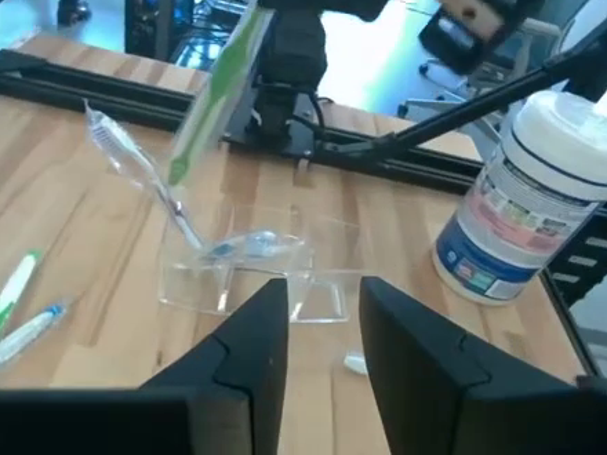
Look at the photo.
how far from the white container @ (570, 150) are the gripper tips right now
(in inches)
13.7 in
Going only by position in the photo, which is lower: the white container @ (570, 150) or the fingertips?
the fingertips
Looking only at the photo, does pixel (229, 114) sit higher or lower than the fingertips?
higher
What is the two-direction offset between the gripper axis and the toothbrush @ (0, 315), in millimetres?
left: 233 mm, down: 137 mm
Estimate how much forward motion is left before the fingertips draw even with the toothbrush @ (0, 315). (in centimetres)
19.8 cm
